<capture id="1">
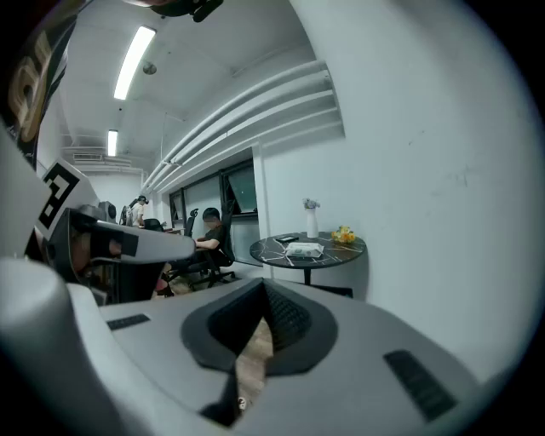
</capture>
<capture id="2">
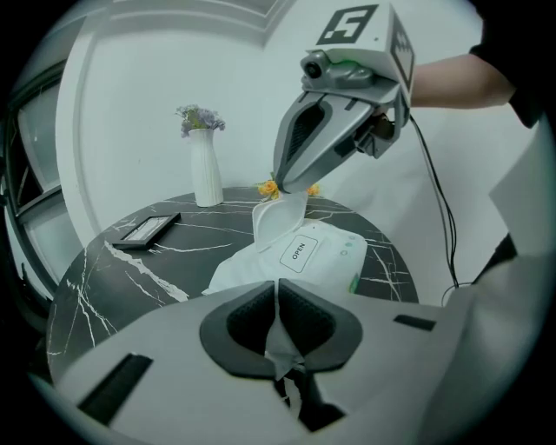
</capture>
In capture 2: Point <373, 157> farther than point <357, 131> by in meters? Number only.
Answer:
0.23
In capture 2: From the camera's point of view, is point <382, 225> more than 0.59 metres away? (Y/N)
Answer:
N
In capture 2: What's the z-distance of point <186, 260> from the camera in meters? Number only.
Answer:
0.18
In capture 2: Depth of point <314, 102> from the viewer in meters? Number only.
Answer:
0.10
